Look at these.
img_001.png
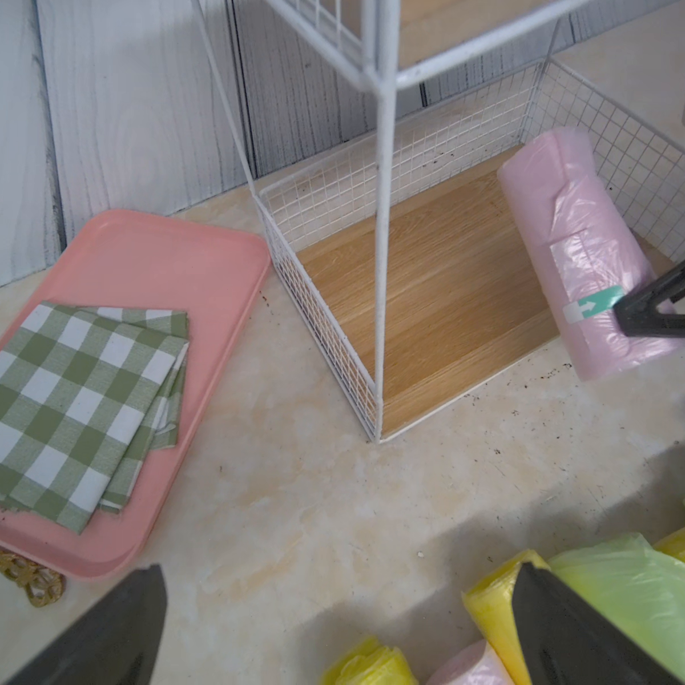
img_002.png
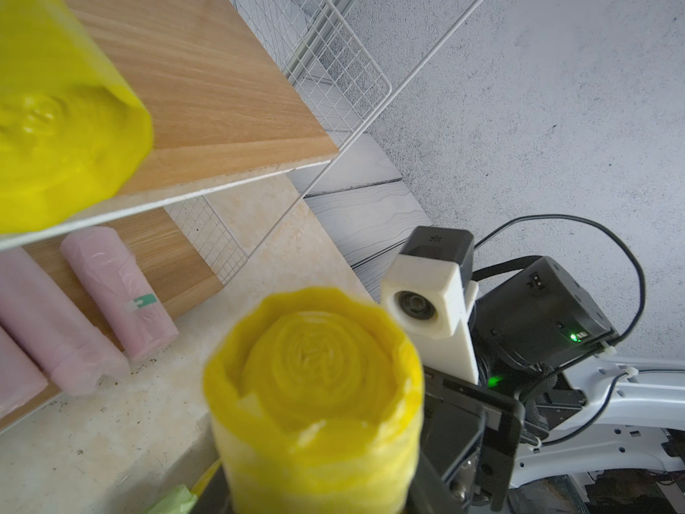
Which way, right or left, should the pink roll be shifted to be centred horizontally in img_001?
left

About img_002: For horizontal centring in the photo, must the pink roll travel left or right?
right

